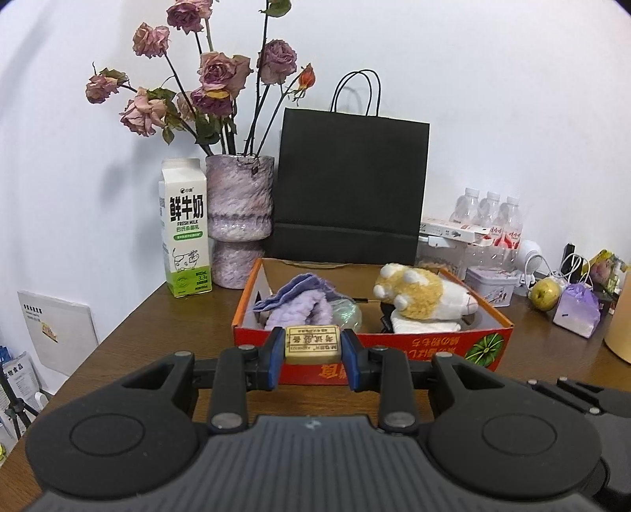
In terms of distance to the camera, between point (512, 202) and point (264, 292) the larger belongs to point (512, 202).
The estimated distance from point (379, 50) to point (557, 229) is 66.0 cm.
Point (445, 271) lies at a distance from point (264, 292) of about 31.4 cm.
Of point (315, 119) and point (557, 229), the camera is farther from point (557, 229).
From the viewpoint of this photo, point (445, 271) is 48.8 cm away.
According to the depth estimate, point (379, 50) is 49.5 cm from the camera.
